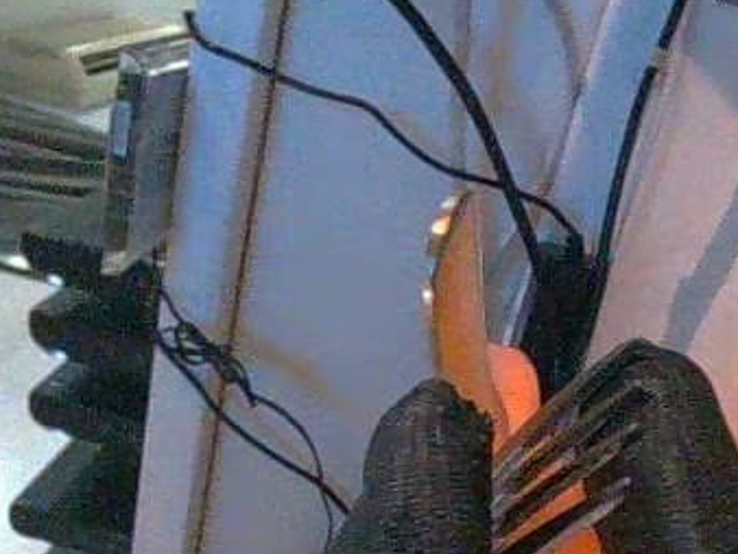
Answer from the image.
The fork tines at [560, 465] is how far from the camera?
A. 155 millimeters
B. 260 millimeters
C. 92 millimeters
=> C
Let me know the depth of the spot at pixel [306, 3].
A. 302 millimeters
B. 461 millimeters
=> B
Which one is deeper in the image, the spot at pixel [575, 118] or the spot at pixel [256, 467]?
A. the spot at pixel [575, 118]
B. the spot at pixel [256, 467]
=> B
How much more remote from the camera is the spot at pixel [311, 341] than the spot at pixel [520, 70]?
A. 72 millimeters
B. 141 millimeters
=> A
